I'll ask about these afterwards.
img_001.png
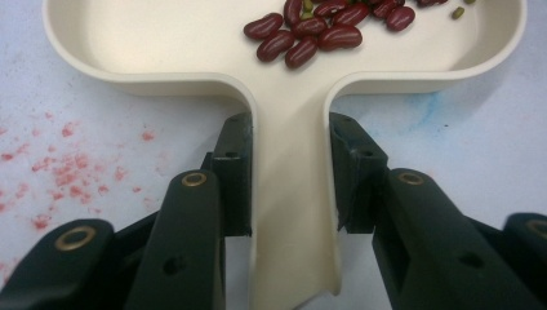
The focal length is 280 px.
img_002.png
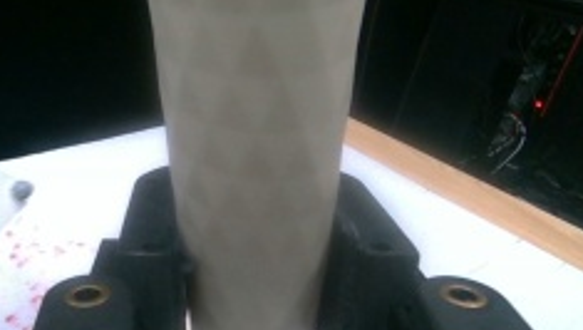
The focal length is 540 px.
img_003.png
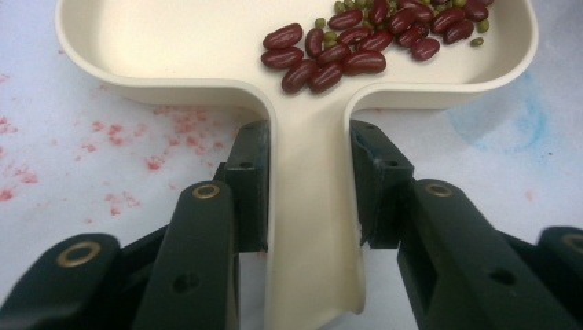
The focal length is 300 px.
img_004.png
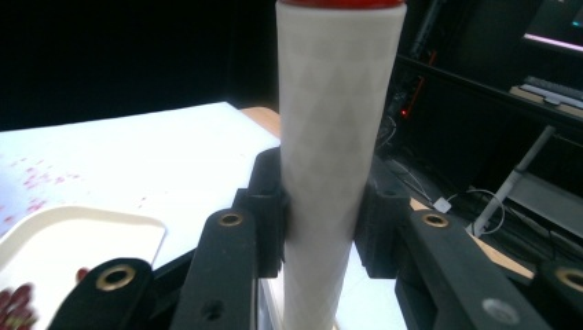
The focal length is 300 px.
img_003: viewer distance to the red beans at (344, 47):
4.4 inches
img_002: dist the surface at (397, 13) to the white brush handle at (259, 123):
53.8 inches
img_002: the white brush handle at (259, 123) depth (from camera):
2.6 inches
